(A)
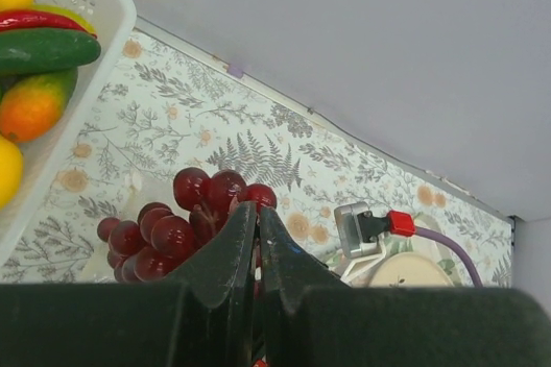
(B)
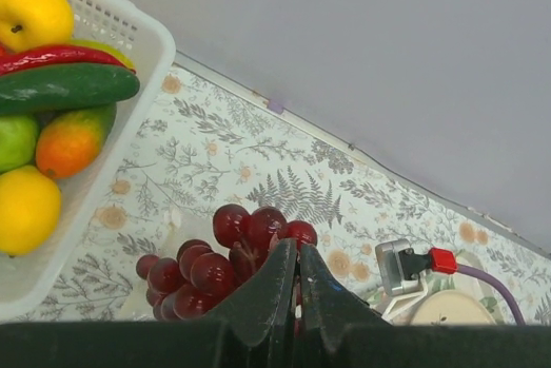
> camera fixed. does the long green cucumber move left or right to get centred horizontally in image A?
Right.
